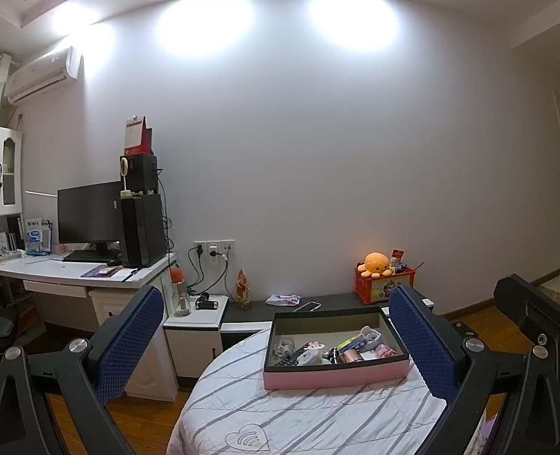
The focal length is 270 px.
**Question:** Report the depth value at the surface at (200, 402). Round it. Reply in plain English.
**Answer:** Around 0.41 m.

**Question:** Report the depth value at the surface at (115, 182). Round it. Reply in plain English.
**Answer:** Around 1.34 m.

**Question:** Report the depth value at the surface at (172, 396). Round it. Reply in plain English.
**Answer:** Around 1.16 m.

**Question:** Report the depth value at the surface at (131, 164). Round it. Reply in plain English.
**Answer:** Around 1.22 m.

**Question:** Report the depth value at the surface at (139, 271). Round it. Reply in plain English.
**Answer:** Around 1.17 m.

